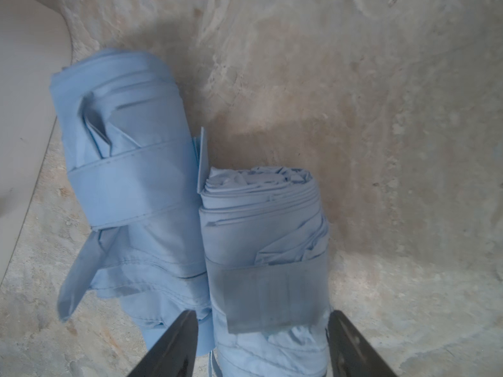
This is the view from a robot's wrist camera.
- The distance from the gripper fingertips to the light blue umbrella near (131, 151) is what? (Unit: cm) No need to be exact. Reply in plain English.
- Straight-line range from the fingertips to the light blue umbrella near (131, 151): 9 centimetres.
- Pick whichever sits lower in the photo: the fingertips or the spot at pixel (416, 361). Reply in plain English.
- The spot at pixel (416, 361) is lower in the photo.
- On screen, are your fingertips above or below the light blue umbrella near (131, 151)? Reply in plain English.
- The fingertips appear below the light blue umbrella near (131, 151) in the camera image.
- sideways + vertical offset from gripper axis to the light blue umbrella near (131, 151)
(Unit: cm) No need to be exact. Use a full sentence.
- To center the light blue umbrella near (131, 151) on the tool axis, the gripper moves 6 centimetres left and 6 centimetres up.
